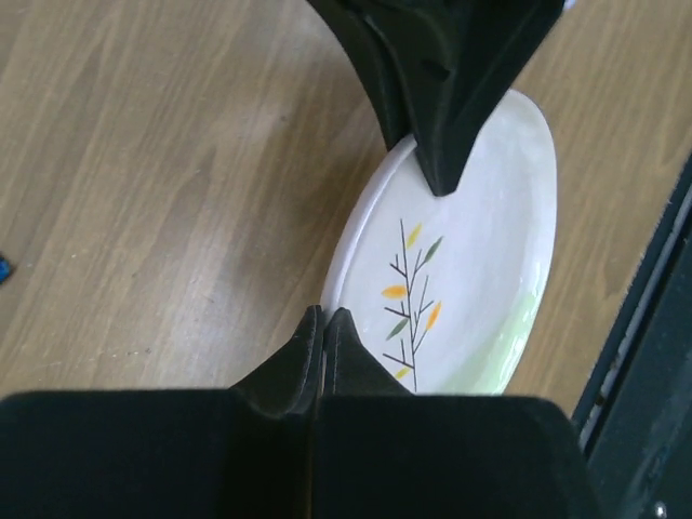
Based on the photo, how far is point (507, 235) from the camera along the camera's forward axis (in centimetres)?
21.6

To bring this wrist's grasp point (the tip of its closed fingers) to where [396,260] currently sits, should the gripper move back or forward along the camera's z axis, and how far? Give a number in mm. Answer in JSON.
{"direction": "forward", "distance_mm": 22}

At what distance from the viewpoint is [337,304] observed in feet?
0.487

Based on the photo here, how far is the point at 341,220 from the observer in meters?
0.278

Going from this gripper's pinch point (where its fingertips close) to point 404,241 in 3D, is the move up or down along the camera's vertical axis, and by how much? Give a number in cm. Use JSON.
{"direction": "up", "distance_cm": 2.8}

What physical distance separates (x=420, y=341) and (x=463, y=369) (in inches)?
1.57

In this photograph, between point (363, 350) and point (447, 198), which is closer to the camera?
point (363, 350)

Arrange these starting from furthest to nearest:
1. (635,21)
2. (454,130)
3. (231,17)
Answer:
(635,21) > (231,17) > (454,130)

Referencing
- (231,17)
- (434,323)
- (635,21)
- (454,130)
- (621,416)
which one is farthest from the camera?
(621,416)

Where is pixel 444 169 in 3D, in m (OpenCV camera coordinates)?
(0.036, -0.036, 0.159)

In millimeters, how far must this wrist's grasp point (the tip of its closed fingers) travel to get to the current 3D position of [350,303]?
13

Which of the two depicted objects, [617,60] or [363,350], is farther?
[617,60]

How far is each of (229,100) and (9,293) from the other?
0.175 metres

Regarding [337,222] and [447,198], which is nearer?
[447,198]

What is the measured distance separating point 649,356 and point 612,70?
22.0 centimetres

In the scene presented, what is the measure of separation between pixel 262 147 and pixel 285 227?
52 millimetres

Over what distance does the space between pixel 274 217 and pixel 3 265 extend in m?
0.157

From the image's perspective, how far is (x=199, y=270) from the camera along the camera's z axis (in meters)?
0.266

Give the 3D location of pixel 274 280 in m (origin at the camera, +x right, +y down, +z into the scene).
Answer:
(-0.048, 0.010, 0.274)

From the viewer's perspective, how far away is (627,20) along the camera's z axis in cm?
30.0

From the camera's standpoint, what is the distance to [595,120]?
303mm

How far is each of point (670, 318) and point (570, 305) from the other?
0.093m

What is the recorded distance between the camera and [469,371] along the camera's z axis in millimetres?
222

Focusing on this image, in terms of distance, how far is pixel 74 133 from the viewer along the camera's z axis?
0.247m

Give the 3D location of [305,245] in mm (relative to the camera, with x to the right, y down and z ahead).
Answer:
(-28, -12, 275)

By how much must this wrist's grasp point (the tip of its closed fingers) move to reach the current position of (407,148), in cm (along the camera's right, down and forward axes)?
(2.7, -6.1, 0.4)

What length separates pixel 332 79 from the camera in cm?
26.9
